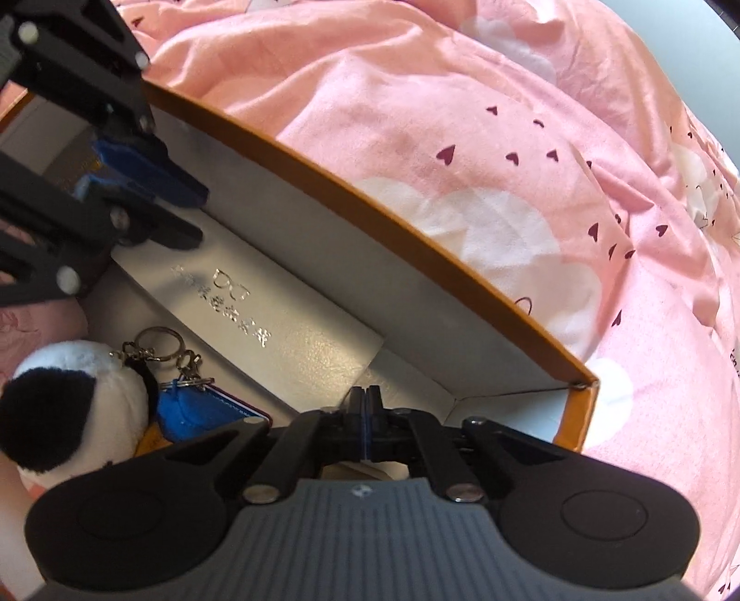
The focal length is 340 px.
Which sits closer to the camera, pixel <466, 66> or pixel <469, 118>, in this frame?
Pixel <469, 118> is closest.
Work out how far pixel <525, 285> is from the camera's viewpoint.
Close to 177 millimetres.
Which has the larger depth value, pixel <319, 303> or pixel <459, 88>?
Pixel <459, 88>.
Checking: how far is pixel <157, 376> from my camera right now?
Roughly 166 millimetres.
